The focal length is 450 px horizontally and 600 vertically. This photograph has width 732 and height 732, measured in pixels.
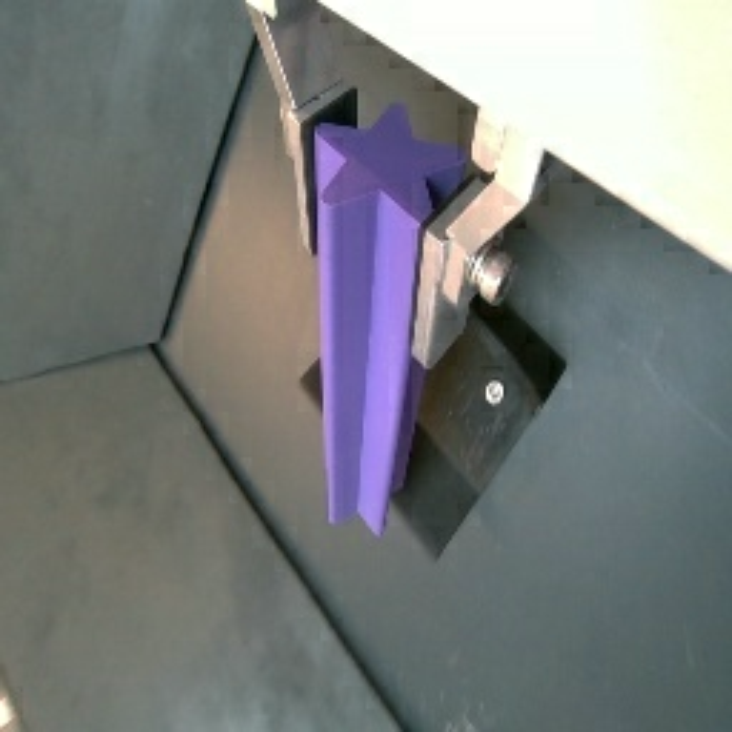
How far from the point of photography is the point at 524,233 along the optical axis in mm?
246

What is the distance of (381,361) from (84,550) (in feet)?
1.106

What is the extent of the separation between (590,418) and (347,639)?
222mm

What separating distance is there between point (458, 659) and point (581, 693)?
0.246ft

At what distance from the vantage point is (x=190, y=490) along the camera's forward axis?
382 millimetres

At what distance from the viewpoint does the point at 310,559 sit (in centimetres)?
36.0

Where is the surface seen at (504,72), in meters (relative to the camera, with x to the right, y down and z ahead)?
(0.024, -0.036, 0.073)

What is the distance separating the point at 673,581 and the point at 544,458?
76 millimetres

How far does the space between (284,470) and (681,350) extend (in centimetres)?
27.1

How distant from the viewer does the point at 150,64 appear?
31.8 centimetres

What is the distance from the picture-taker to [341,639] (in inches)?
13.60

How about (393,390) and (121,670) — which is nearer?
(393,390)

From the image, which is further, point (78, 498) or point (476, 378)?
point (78, 498)

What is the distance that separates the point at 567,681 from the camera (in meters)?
0.263

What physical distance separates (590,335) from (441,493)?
0.107 m

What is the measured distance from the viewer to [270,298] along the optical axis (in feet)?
1.141

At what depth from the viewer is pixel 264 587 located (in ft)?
1.161

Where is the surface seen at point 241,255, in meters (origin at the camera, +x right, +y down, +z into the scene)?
(-0.093, -0.066, 0.358)

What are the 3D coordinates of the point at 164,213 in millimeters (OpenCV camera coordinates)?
(-160, -95, 366)

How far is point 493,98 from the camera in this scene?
7.6 cm

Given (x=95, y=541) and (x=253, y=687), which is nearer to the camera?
(x=253, y=687)

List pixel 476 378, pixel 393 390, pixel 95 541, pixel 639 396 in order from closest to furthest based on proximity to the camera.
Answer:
pixel 393 390 → pixel 639 396 → pixel 476 378 → pixel 95 541

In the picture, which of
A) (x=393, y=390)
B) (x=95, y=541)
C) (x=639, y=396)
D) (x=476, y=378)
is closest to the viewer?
(x=393, y=390)
